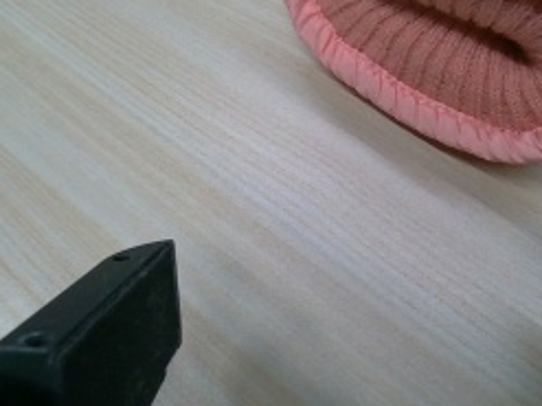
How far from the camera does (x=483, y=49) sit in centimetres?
11.2

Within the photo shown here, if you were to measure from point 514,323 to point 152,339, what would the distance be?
81mm

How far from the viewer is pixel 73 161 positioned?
15.0 cm

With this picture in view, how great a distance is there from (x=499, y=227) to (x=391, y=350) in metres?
0.04

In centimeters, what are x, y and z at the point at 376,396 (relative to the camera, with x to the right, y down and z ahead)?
(2.4, 4.3, 10.3)

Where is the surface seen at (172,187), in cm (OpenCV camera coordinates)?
(-2.7, -0.4, 14.0)

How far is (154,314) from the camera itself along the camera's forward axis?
0.08m

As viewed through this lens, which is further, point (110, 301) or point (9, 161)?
point (9, 161)

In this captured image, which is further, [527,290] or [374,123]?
[374,123]

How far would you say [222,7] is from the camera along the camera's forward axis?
0.17 m

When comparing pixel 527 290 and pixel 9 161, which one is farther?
pixel 9 161

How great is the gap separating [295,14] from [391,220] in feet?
0.22

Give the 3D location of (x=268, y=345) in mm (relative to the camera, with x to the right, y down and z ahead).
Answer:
(0, 34, 113)

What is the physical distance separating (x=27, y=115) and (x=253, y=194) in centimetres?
8.0

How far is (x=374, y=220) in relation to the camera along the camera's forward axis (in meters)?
0.12

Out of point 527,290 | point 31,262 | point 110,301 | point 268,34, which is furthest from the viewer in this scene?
point 268,34

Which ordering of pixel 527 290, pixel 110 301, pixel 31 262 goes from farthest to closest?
1. pixel 31 262
2. pixel 527 290
3. pixel 110 301

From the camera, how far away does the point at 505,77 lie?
0.11 meters

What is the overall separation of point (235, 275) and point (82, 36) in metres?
0.11

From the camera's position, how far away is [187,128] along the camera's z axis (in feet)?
0.49

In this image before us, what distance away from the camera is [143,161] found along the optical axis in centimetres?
14.6

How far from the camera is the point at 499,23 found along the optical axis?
0.341ft

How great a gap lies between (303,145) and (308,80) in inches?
1.00
